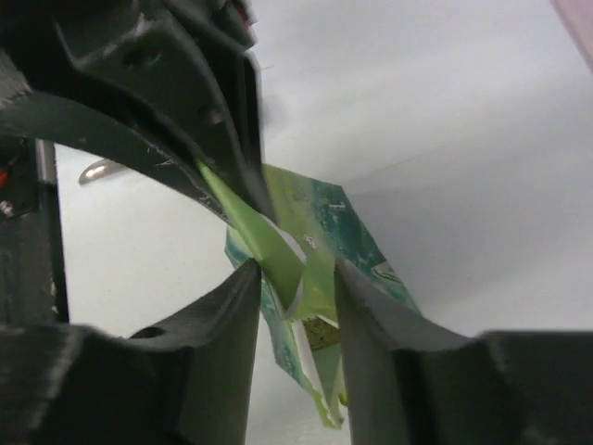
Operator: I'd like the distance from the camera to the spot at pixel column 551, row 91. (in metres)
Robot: 0.438
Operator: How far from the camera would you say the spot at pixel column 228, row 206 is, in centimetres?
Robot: 14.0
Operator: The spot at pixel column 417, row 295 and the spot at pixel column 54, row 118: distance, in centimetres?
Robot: 37.6
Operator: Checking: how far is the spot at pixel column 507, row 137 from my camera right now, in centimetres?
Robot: 43.0
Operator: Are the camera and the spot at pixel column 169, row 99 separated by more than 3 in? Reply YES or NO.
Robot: YES.
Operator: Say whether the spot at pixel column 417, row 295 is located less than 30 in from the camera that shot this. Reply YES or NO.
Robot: YES.
